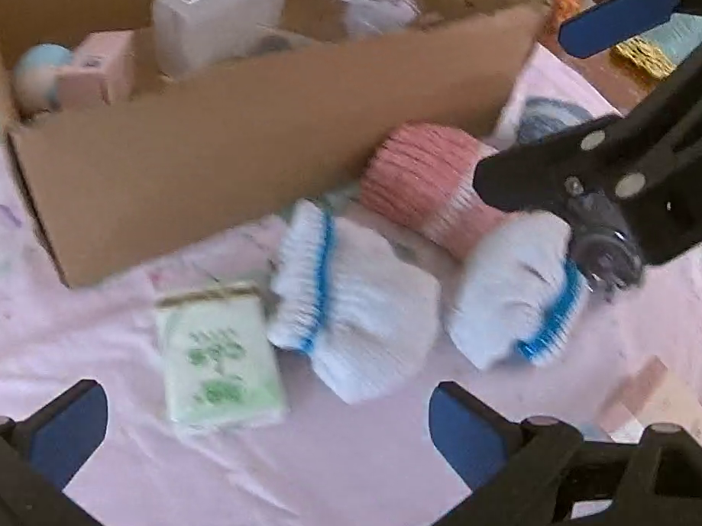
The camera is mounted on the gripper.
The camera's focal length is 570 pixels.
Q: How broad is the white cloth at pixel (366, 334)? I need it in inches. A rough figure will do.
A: 3 in.
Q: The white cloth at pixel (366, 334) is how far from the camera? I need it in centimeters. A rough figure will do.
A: 22 cm.
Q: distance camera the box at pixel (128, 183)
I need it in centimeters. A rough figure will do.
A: 23 cm.
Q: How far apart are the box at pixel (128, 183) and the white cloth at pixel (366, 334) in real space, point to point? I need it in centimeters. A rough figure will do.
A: 11 cm.
